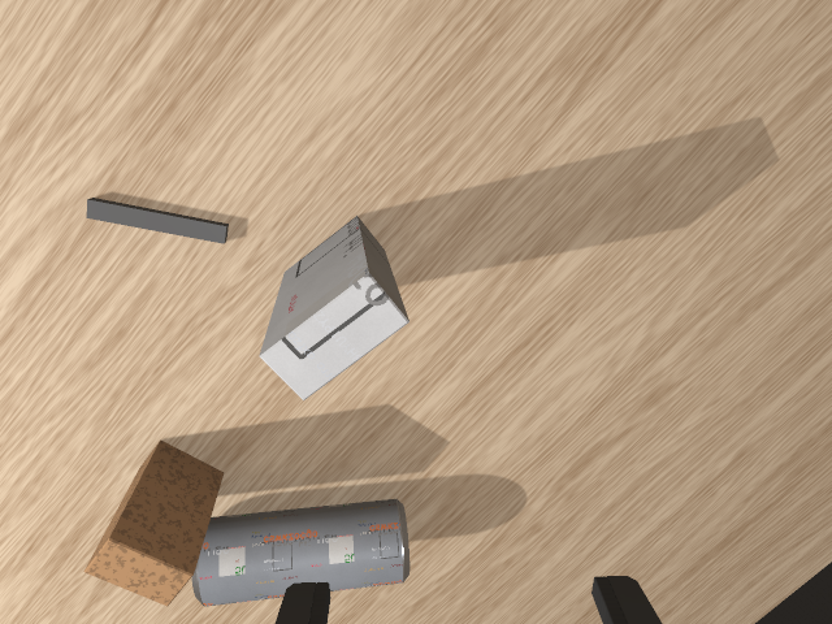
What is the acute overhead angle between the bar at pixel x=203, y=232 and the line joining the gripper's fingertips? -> 13°
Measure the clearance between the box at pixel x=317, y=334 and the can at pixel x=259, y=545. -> 13.7 centimetres
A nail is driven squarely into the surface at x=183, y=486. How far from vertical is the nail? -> 90°
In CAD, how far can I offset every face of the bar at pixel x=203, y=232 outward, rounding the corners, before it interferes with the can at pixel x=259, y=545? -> 17.9 centimetres
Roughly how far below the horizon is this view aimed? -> 68°
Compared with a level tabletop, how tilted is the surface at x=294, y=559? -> 33°
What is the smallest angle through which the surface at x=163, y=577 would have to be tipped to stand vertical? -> 90°
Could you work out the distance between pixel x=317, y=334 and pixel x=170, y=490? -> 17.9 centimetres
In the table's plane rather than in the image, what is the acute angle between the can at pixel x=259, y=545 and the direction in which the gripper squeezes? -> 0°
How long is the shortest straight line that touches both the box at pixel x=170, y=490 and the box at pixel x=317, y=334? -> 13.2 centimetres
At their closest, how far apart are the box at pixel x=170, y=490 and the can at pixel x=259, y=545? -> 0.5 centimetres
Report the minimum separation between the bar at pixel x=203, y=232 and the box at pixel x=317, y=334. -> 3.6 centimetres
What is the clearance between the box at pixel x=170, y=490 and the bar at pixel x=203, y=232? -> 13.7 centimetres
